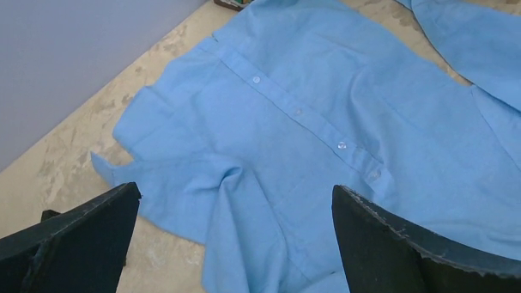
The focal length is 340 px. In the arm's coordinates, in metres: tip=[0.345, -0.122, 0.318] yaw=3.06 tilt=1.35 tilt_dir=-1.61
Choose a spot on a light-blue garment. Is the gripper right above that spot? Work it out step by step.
Light-blue garment: at (302, 100)
Going straight down, the gripper lands at: (291, 272)
Error right in the picture ≈ 0.032 m
Error up in the picture ≈ 0.244 m
Picture right, in the arm's axes = (cos(yaw), sin(yaw)) = (cos(3.06), sin(3.06)) = (-0.997, 0.082)
Picture up, in the arm's axes = (-sin(yaw), cos(yaw)) = (-0.082, -0.997)
Move = error right · picture right + error up · picture up = 0.032 · (-0.997, 0.082) + 0.244 · (-0.082, -0.997) = (-0.052, -0.241) m
Target = tip + move = (0.345, -0.122) + (-0.052, -0.241) = (0.293, -0.363) m
Distance to move = √((-0.052)² + (-0.241)²) = 0.247 m
Lined up (within 0.02 m)? 0.247 ≥ 0.02, so no
